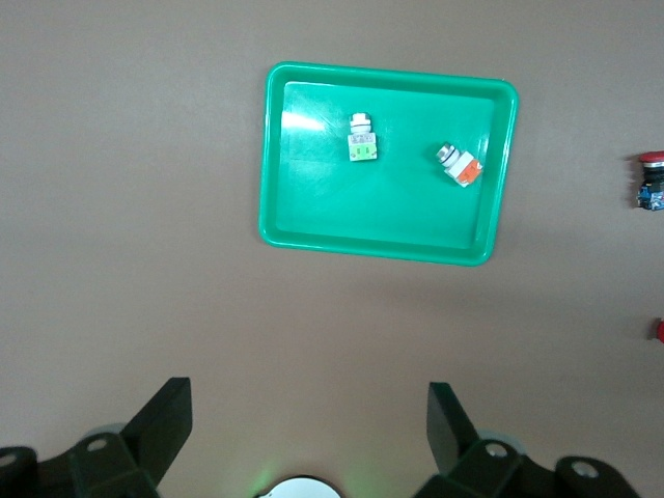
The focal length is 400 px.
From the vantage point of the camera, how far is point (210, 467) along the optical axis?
71.1 centimetres

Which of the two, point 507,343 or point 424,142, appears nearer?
point 424,142

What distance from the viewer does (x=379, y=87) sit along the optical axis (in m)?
0.555

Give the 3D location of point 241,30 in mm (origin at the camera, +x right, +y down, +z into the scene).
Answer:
(-129, -305, 546)

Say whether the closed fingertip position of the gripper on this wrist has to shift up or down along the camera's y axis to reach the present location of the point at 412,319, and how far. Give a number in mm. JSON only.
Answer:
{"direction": "down", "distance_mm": 40}

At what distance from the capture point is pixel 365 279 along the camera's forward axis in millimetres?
619

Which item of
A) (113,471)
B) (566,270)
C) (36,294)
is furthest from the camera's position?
(36,294)

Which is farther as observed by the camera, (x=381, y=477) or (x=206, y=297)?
(x=381, y=477)

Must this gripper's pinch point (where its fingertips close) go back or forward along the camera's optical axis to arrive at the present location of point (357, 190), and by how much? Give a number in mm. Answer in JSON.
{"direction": "forward", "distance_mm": 424}

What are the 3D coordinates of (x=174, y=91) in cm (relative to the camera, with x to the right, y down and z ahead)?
(-22.8, -23.0, 56.9)

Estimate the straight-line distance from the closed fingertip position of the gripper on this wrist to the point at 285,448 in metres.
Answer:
0.603

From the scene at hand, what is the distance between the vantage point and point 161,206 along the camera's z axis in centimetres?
60.8

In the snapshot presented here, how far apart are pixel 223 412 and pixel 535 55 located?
28.49 inches

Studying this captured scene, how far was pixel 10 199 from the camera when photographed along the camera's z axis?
616 mm

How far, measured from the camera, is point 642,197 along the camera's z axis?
0.558 m

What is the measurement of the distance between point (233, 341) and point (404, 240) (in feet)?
1.042

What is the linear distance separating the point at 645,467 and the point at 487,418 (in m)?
0.281

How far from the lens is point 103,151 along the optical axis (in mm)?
593

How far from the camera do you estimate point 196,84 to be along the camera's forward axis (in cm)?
56.5

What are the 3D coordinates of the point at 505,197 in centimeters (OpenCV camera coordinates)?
(24.7, -8.1, 58.1)

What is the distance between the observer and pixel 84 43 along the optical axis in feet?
1.833

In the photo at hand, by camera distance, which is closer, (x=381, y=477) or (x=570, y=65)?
(x=570, y=65)

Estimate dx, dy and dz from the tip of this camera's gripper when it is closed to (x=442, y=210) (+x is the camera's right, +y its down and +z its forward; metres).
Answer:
(0.167, -0.126, 0.424)

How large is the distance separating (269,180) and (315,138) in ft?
0.293

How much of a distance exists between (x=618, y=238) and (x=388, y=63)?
41.9 centimetres

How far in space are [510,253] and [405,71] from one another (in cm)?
30.4

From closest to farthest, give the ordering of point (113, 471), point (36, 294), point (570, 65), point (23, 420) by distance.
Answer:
point (113, 471), point (570, 65), point (36, 294), point (23, 420)
